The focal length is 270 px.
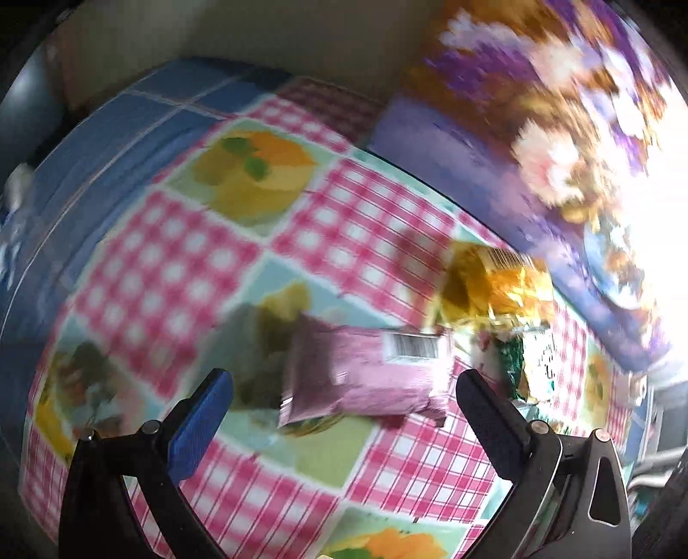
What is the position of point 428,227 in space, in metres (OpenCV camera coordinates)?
(0.074, -0.059, 0.216)

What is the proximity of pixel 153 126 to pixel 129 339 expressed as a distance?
0.24m

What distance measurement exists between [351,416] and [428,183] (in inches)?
8.57

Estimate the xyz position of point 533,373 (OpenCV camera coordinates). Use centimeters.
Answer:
(15.0, 6.2, 16.2)

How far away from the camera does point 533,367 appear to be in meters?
0.16

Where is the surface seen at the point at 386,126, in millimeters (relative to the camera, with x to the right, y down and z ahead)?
(41, -158, 209)

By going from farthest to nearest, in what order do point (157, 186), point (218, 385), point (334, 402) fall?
point (157, 186) > point (334, 402) > point (218, 385)

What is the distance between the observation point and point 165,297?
5.91 inches

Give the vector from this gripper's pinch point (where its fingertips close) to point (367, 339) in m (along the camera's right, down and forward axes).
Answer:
(0.013, -0.011, 0.007)

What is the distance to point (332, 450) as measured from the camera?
0.14 metres

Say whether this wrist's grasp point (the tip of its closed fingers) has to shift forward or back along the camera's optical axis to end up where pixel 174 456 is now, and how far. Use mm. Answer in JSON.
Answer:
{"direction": "back", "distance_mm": 76}

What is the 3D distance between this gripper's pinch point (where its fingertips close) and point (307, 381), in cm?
2.0

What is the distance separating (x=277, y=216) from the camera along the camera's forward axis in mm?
188

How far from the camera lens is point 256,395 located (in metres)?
0.14

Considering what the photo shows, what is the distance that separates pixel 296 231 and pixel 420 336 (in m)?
0.11

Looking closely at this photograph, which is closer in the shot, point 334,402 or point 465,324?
point 334,402

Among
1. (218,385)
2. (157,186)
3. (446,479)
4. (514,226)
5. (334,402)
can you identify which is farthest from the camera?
(514,226)

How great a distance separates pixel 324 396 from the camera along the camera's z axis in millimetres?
124

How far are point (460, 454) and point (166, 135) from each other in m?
0.40

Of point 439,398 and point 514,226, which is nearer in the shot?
point 439,398

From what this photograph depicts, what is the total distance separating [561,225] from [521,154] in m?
0.09

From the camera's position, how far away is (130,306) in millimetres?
141

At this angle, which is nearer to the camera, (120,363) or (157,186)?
(120,363)

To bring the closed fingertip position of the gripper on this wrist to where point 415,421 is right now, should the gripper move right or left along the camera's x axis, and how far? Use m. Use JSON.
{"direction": "right", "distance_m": 0.049}

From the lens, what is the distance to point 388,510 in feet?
0.44

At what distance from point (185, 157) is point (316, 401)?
0.771ft

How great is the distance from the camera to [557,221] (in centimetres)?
19.2
